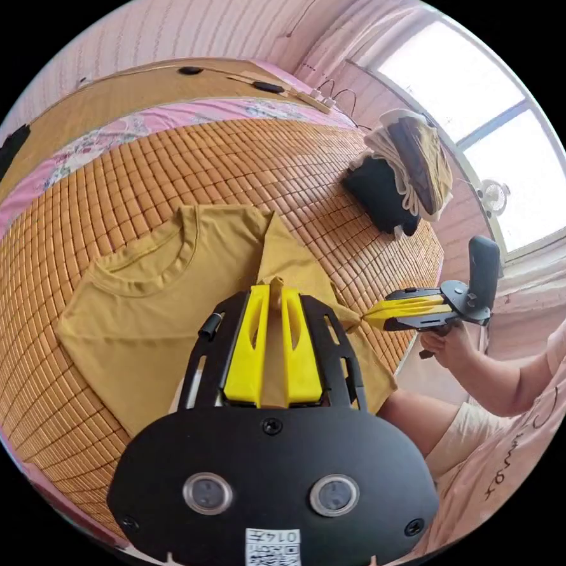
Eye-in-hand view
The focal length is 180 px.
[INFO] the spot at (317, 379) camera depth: 7 centimeters
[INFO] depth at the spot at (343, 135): 64 centimeters
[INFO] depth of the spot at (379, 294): 42 centimeters
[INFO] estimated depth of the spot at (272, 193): 36 centimeters
